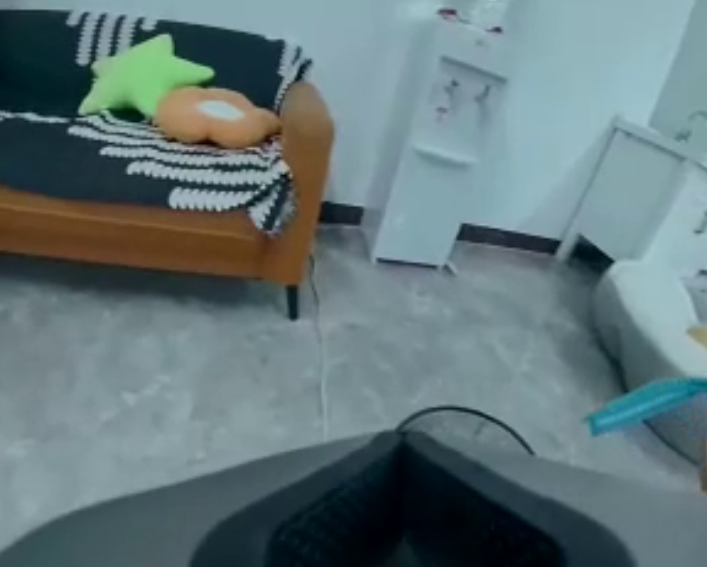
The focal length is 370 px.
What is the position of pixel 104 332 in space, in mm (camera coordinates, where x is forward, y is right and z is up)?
(783, -573, -118)

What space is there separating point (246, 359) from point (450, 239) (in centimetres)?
83.3

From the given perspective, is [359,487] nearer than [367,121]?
Yes

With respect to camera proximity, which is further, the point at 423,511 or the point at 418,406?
the point at 418,406

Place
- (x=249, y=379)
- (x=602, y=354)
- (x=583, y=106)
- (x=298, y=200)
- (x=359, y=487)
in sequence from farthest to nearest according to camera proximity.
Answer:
1. (x=583, y=106)
2. (x=602, y=354)
3. (x=249, y=379)
4. (x=298, y=200)
5. (x=359, y=487)

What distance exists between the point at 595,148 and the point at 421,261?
1065mm

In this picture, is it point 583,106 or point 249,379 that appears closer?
point 249,379

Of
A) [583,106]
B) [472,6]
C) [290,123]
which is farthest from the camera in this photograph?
[583,106]

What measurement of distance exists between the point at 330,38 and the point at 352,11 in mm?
116

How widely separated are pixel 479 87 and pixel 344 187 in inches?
25.12

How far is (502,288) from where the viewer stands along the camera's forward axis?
4.535ft

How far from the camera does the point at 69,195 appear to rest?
0.611 metres

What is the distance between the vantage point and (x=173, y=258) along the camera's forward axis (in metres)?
0.754

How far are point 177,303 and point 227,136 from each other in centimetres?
43.6

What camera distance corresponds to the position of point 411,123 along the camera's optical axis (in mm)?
1063

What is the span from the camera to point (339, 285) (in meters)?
1.155

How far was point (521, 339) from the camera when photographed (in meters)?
1.132

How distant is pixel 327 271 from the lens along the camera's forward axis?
121.1 cm

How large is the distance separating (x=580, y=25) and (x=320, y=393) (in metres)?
1.636

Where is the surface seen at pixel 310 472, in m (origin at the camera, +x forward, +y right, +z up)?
(0.088, -0.011, -0.047)

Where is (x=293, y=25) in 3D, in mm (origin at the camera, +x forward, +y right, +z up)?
(1038, -213, 828)

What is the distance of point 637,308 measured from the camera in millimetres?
973

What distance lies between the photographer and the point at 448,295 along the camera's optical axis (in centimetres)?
125.5
